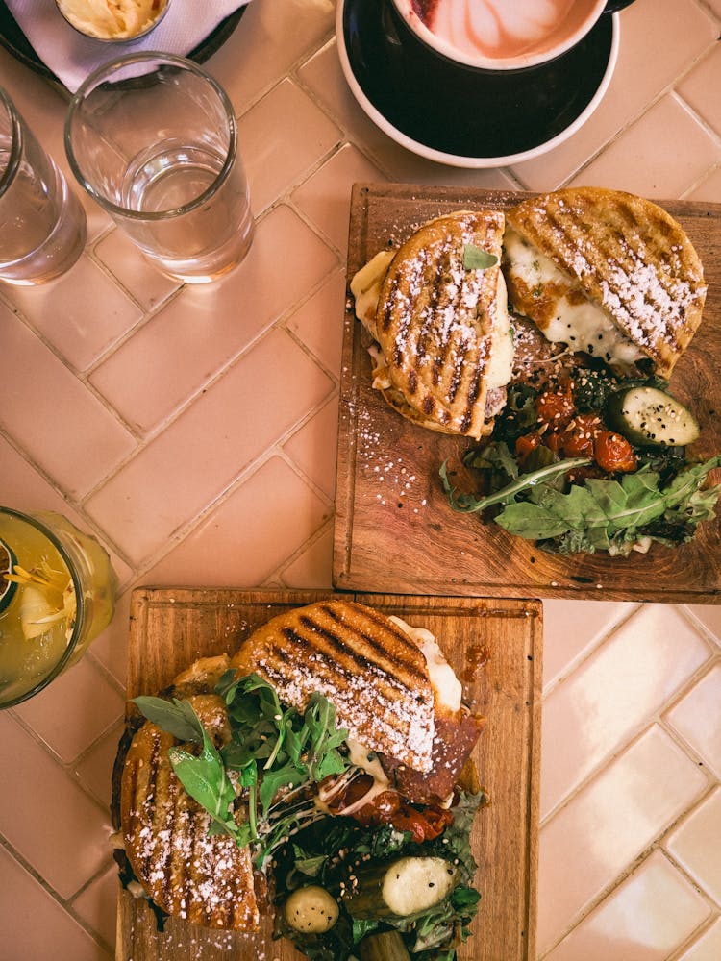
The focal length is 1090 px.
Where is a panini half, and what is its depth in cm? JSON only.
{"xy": [184, 823], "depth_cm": 56.8}
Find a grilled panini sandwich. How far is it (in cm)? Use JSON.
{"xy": [299, 668], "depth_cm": 57.1}
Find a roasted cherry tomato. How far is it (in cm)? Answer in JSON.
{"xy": [421, 822], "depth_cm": 57.9}
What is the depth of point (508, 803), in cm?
61.0
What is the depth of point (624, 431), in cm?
59.0
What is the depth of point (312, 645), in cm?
57.4
